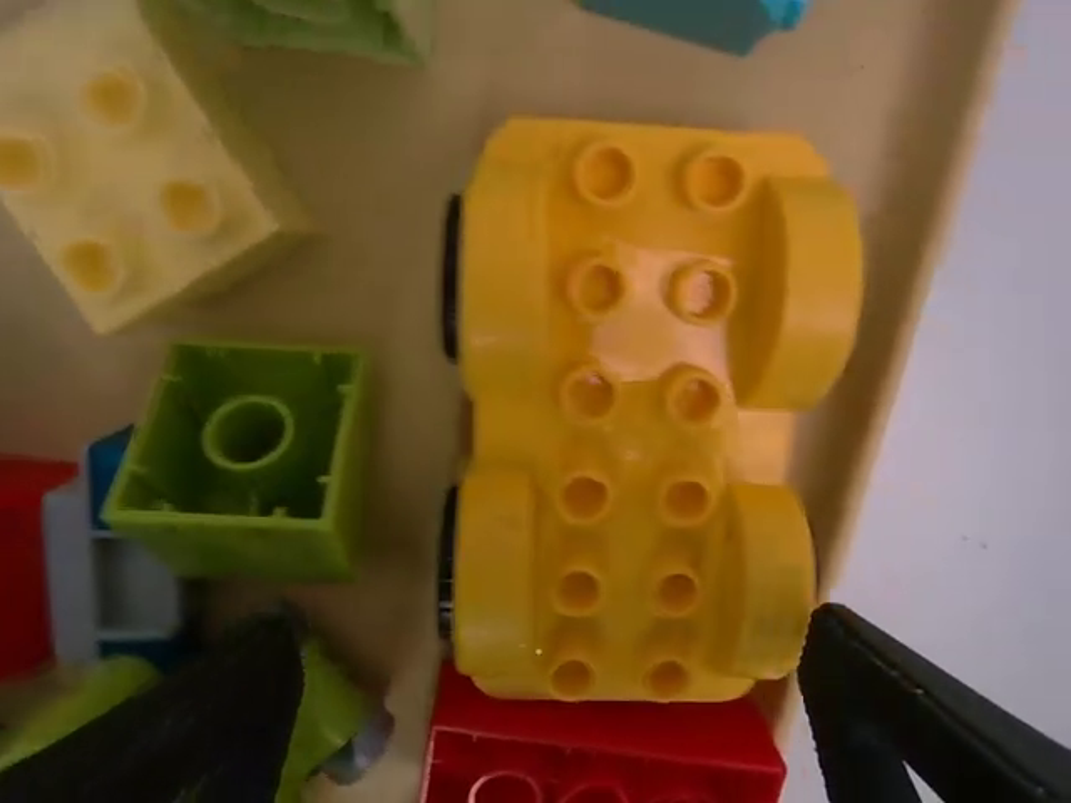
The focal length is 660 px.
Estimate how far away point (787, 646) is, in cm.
10.0
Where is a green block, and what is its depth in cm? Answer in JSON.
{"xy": [245, 462], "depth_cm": 10.6}
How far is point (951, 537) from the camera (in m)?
0.14
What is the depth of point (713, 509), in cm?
10.1
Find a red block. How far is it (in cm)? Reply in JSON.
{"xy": [603, 753], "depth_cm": 11.3}
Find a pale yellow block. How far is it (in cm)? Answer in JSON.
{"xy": [143, 166], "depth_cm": 9.2}
